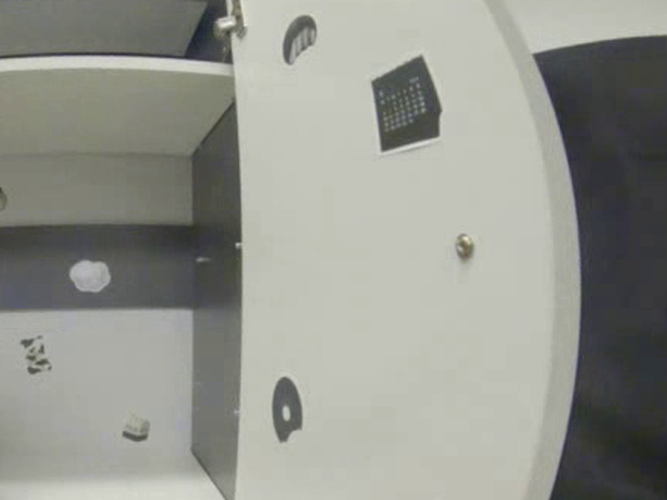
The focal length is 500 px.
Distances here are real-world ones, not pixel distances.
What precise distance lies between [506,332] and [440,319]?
3.3 cm

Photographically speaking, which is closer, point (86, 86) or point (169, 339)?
point (86, 86)

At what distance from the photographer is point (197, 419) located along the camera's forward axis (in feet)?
1.815

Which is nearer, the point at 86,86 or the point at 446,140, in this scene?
the point at 446,140

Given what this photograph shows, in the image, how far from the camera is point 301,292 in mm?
280

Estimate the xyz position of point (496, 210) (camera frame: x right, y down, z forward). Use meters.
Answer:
(0.053, -0.017, 0.154)

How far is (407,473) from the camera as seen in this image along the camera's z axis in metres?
0.174

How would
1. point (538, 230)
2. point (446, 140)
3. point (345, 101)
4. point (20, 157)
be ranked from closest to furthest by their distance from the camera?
point (538, 230) < point (446, 140) < point (345, 101) < point (20, 157)

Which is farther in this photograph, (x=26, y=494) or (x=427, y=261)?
(x=26, y=494)

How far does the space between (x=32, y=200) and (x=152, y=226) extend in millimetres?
159

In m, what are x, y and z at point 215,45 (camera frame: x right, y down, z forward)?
(-0.104, -0.268, 0.503)

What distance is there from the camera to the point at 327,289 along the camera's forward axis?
0.254m

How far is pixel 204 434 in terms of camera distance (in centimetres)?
51.2

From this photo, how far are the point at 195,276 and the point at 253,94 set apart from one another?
1.053 ft

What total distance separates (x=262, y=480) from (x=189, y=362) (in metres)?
0.328

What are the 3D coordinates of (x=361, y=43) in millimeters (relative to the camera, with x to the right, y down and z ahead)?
(23, -116, 225)

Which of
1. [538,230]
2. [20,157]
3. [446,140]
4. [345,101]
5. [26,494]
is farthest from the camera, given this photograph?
[20,157]

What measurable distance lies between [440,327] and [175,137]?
493mm

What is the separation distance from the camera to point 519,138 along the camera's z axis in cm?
14.4

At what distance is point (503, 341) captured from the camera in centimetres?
14.6

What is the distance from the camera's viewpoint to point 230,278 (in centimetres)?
45.6

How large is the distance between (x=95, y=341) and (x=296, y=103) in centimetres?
42.7

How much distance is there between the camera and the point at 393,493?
0.178 m
